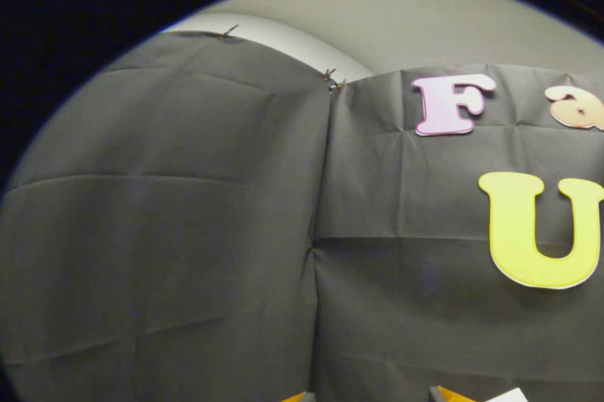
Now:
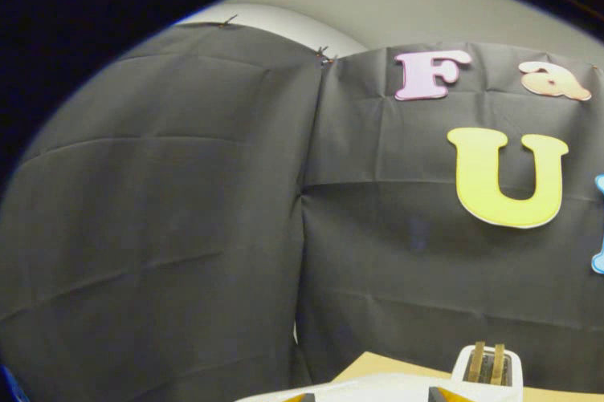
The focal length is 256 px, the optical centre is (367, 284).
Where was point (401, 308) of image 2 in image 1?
[427, 375]
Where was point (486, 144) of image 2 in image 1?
[521, 191]
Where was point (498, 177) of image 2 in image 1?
[534, 232]
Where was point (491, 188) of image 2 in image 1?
[528, 246]
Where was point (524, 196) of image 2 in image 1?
[561, 253]
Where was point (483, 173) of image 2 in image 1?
[519, 228]
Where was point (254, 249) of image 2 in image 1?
[262, 310]
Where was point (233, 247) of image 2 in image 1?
[238, 309]
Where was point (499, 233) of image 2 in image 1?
[533, 294]
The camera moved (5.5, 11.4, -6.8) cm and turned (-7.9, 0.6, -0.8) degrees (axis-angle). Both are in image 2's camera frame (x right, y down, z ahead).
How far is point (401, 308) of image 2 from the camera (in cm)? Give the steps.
Match in image 1: (427, 375)
Lens distortion: too large to triangulate
Depth by eye ≈ 75.7 cm
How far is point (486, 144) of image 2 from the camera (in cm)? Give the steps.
Match in image 1: (521, 191)
Lens distortion: too large to triangulate
Depth by eye ≈ 56.2 cm
